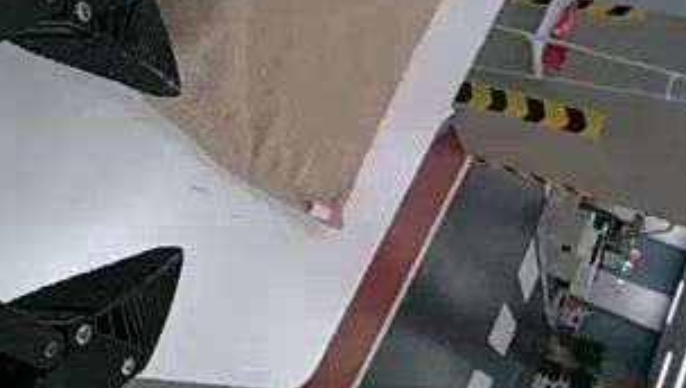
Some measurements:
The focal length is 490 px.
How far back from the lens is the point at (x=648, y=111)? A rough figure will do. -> Looks like 2.0 m.
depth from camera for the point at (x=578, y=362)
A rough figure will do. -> Estimated at 13.4 m.
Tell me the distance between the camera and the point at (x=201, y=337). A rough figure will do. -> It's 0.4 m away.
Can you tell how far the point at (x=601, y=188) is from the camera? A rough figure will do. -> It's about 2.6 m away.
